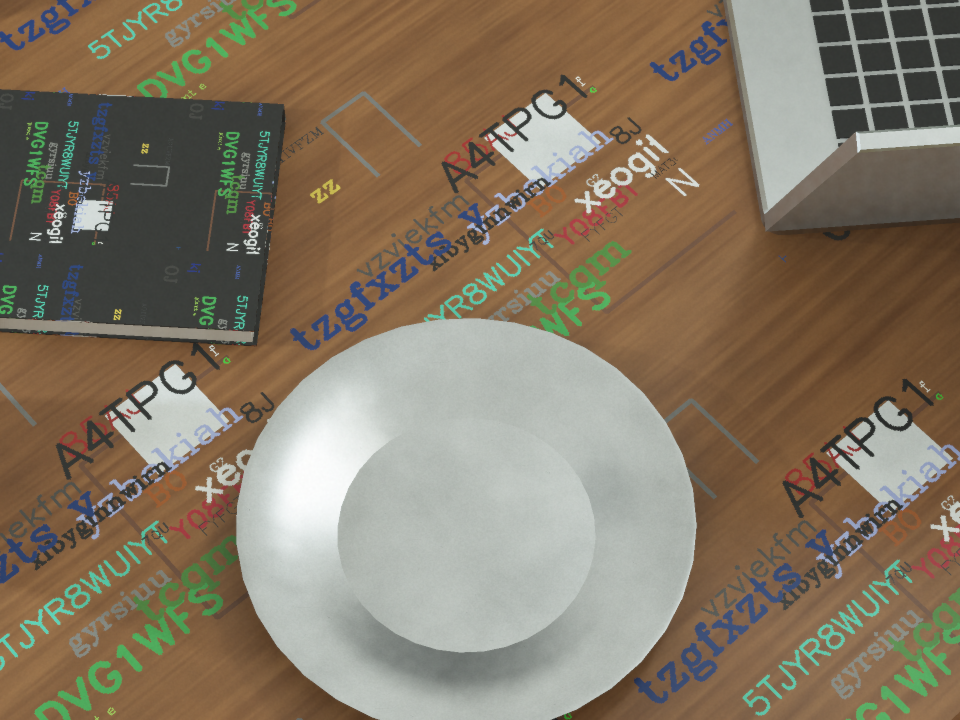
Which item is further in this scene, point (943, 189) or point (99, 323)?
point (99, 323)

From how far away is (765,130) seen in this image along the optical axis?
1.071 meters

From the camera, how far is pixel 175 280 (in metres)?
1.027

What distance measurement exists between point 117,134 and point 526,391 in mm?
236

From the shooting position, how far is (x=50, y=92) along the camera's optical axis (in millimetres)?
1079

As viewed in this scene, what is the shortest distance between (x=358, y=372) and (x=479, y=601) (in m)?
0.119

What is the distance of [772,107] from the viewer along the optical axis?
107.8 centimetres

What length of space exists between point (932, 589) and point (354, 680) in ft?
0.825

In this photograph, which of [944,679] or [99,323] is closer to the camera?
[944,679]

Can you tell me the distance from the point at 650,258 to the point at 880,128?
0.424ft

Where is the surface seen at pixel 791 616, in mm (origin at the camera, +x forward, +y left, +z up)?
(961, -133, -109)

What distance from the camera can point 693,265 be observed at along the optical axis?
1048 mm

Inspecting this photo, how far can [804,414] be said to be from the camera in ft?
3.312

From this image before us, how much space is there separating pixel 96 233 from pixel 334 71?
149 millimetres

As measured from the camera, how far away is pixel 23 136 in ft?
3.499

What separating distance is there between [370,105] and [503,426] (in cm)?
18.9

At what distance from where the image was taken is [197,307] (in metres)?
1.020

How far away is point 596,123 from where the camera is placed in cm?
108.8

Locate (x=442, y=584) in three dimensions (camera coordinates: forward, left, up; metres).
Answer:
(0.964, 0.016, -0.096)

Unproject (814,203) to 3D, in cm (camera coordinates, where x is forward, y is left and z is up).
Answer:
(96.6, -14.4, 6.7)
